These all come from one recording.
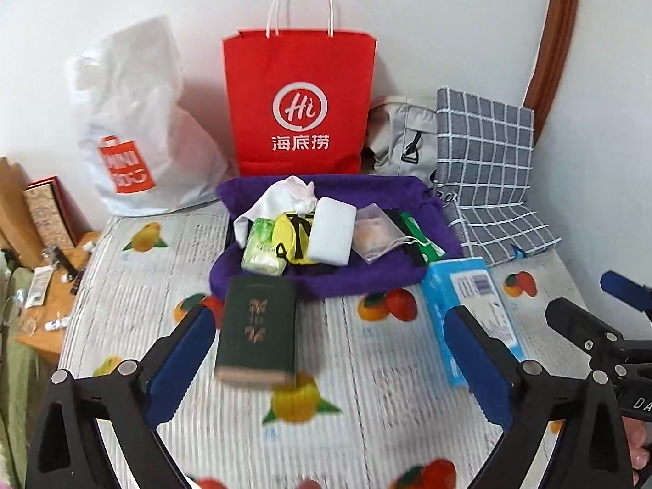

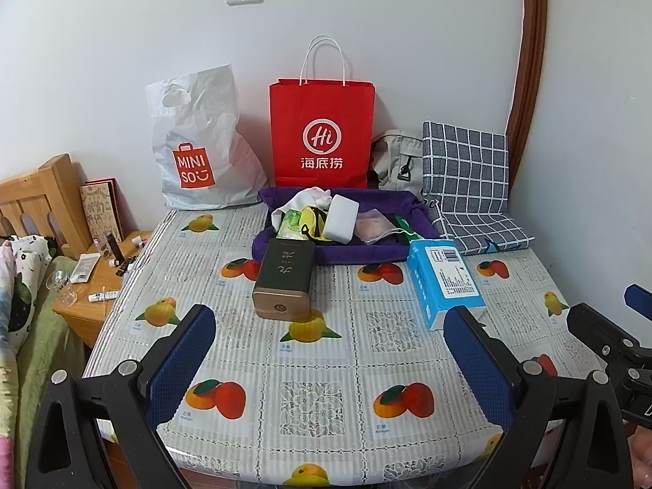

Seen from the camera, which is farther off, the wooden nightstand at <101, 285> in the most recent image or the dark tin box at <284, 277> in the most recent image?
the wooden nightstand
